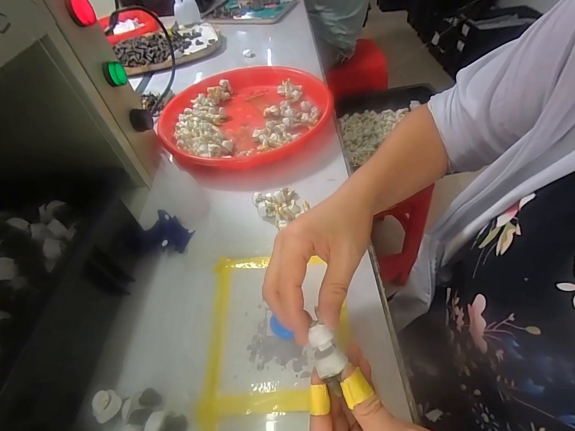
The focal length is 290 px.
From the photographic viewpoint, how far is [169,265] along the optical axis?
344 millimetres

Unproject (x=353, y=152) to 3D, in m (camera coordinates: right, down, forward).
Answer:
(0.168, -0.160, 0.730)

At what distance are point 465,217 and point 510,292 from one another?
0.094 meters

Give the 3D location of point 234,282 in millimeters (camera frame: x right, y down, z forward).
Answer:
(-58, 73, 315)

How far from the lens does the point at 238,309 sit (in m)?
0.297

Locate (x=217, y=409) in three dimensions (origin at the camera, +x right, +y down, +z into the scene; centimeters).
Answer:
(-5.9, 16.2, 24.0)

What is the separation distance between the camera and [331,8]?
1.120 metres

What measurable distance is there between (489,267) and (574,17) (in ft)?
0.578

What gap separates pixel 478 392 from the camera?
248 millimetres

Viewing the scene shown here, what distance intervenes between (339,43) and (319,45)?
0.090m

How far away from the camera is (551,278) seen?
186mm

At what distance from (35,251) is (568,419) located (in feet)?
1.436

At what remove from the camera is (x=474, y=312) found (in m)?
0.242

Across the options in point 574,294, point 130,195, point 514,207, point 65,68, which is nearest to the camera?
point 574,294

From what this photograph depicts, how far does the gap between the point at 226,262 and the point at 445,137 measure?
0.283 meters

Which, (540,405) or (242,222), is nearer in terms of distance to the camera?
(540,405)

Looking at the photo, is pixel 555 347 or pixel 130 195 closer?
pixel 555 347

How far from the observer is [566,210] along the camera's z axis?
0.183 m

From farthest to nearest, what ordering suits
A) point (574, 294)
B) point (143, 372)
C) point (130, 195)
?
point (130, 195), point (143, 372), point (574, 294)

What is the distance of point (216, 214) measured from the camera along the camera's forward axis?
0.389 meters

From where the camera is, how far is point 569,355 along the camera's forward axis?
0.174 metres

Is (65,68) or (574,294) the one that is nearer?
(574,294)

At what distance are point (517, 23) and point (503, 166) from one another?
2.597 m
